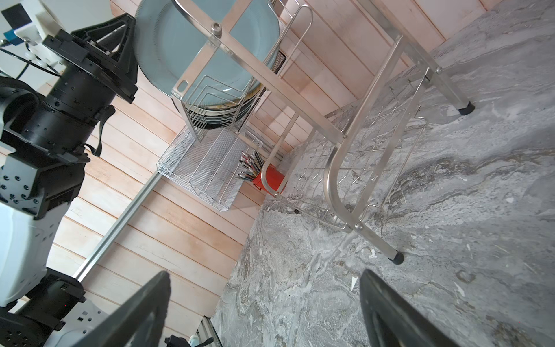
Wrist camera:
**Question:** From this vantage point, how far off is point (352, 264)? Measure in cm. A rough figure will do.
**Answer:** I'd say 31 cm.

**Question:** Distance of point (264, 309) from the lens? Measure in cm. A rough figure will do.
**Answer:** Point (264, 309) sits about 44 cm away.

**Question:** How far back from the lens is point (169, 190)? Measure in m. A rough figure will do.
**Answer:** Estimated at 0.80 m.

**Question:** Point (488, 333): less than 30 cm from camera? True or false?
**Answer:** True

